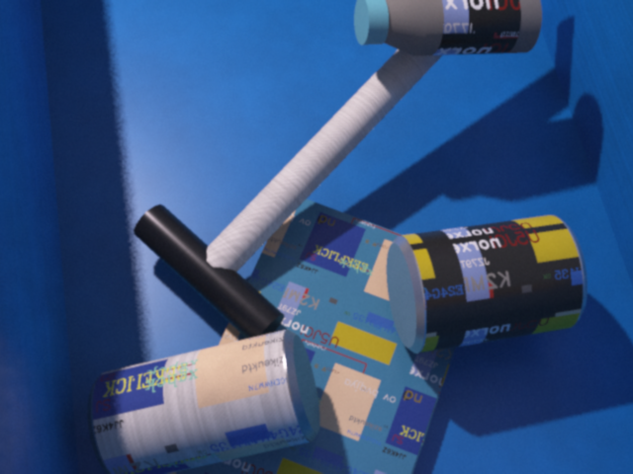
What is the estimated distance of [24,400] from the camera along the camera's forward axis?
0.443 m

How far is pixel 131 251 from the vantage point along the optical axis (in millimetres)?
639

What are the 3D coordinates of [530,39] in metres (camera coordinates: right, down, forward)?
(0.139, -0.129, 0.598)

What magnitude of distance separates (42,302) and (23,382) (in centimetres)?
9.2

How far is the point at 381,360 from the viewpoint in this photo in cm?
59.6

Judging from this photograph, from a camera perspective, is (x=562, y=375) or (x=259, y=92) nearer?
(x=562, y=375)

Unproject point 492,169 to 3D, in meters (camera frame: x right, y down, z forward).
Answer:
(0.130, -0.050, 0.684)

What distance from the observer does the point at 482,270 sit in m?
0.548

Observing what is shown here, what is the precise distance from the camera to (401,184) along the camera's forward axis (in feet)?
2.210

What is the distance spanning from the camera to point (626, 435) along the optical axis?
0.601m

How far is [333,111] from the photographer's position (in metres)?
0.698

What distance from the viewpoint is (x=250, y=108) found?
0.694 meters

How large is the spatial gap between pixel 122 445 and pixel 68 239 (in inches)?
6.95

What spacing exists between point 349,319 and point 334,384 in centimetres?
4.5

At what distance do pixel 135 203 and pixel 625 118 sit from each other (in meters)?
0.344

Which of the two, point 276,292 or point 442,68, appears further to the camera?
point 442,68

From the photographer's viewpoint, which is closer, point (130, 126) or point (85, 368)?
point (85, 368)
